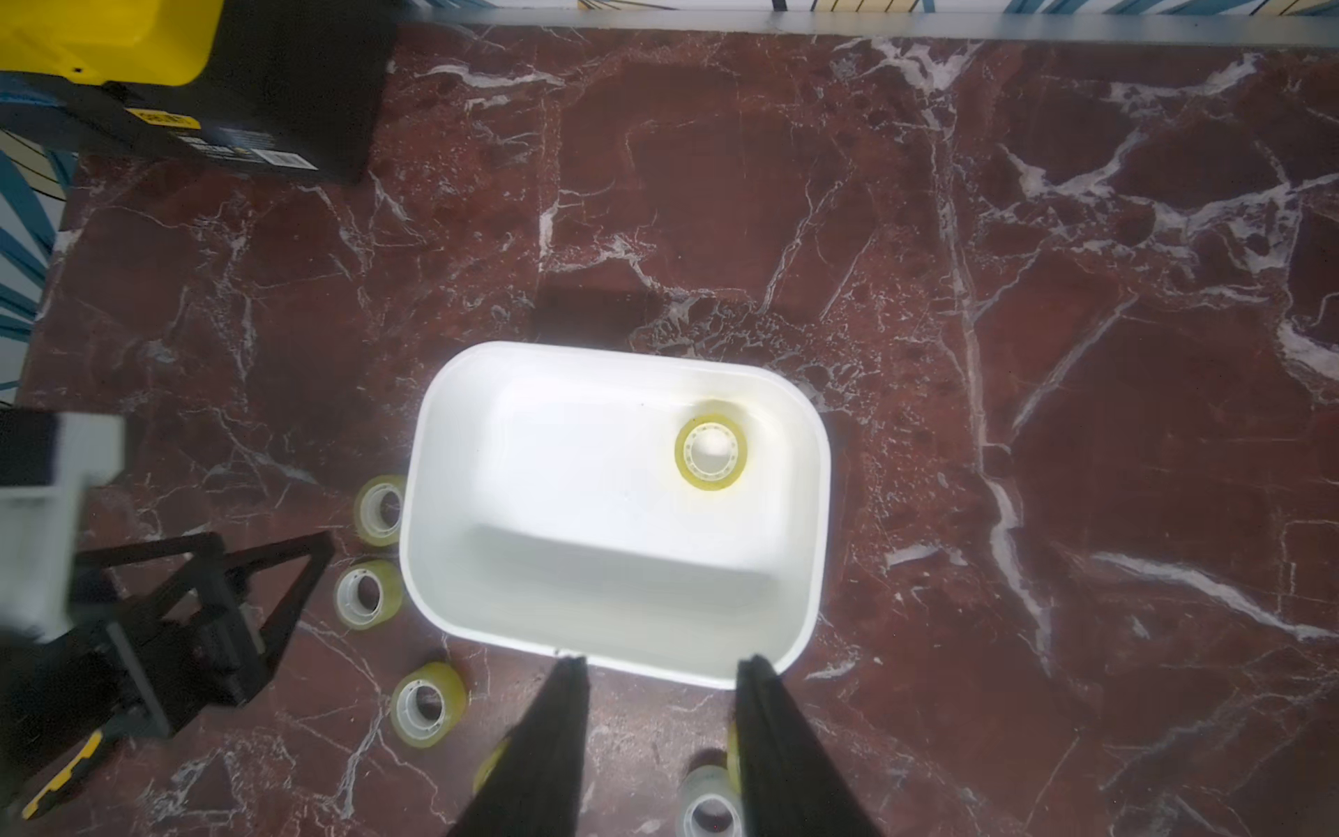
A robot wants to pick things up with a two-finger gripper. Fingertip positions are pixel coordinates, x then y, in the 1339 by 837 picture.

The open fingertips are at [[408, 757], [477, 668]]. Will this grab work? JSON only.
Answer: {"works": true}

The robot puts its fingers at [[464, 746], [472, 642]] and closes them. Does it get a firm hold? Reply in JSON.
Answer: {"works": false, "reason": "slips"}

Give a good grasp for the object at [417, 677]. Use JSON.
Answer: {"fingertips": [[408, 656], [457, 745]]}

